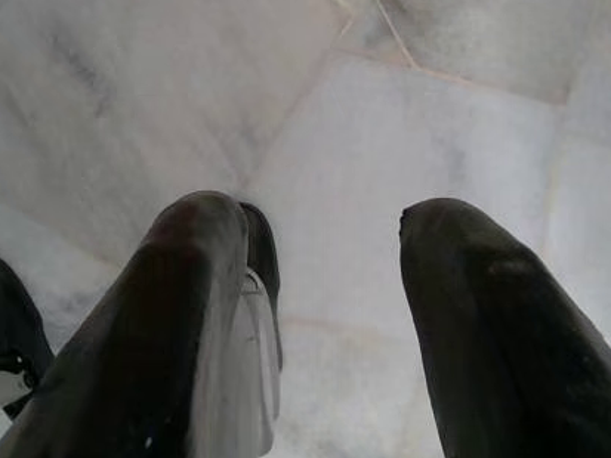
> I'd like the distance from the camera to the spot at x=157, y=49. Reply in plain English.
Roughly 613 millimetres.
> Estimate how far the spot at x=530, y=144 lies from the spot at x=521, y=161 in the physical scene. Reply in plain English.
It comes to 22 millimetres.
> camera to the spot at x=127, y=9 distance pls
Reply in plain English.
I'd estimate 606 millimetres.
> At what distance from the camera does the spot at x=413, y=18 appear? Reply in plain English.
631 millimetres from the camera.
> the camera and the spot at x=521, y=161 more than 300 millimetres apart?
yep
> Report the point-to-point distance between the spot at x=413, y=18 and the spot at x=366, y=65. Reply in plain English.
About 72 millimetres apart.
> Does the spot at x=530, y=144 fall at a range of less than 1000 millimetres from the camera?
yep
